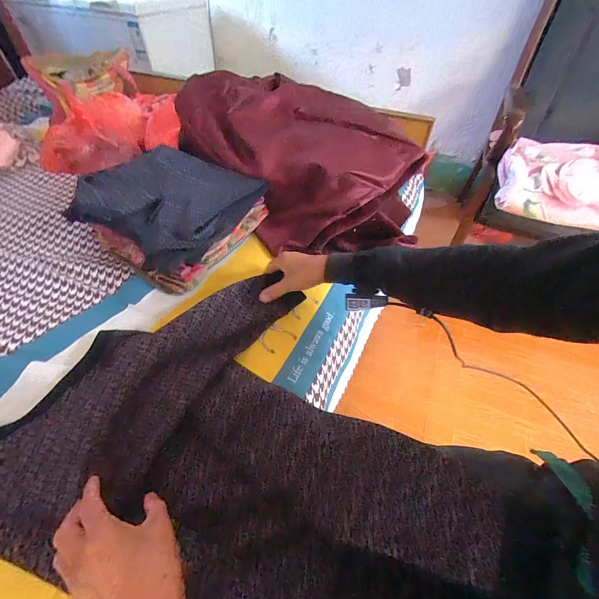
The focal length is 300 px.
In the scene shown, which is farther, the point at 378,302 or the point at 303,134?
the point at 303,134

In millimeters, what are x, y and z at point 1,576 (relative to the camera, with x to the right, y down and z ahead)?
(-317, 295, 318)

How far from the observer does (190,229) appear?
57.4cm

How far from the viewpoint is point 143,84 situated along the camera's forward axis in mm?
1023

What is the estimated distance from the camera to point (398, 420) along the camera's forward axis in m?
1.018

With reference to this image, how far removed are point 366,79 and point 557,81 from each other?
0.832 meters

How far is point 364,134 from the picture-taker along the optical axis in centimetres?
70.0

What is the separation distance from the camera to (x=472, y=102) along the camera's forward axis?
143.8 cm

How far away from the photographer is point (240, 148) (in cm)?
75.0

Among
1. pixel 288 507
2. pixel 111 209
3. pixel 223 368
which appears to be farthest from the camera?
pixel 111 209

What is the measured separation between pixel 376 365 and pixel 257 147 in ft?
2.666

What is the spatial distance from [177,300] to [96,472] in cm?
31.0

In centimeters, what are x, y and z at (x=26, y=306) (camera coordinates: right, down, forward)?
(-51.8, 1.3, 56.6)

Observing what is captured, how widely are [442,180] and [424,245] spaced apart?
1.277 ft

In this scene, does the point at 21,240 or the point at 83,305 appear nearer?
the point at 83,305

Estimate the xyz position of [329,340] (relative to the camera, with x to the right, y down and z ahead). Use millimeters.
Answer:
(58, 78, 577)

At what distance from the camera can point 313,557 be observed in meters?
0.342

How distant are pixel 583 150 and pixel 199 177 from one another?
4.293 feet

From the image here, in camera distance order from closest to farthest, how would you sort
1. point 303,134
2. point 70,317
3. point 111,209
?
1. point 70,317
2. point 111,209
3. point 303,134

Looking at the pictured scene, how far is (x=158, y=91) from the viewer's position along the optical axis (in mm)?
1061

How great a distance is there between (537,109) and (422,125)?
0.899 metres

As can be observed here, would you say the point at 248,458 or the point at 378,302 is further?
the point at 378,302

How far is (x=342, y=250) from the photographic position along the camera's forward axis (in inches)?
26.59
